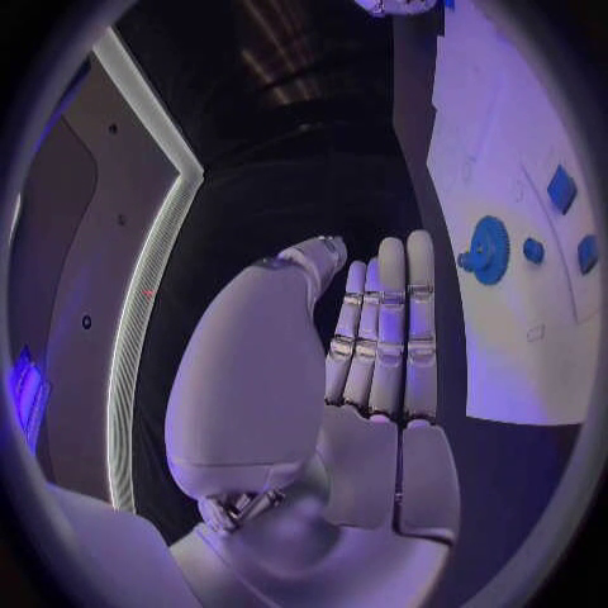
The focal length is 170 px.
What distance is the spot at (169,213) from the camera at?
Approx. 115.0 cm.
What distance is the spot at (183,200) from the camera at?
Approx. 121.2 cm.
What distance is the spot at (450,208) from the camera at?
Approx. 21.8 cm.
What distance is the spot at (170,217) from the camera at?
Approx. 115.4 cm.
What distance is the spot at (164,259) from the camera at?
Approx. 108.4 cm.
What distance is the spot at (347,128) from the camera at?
Approx. 85.3 cm.
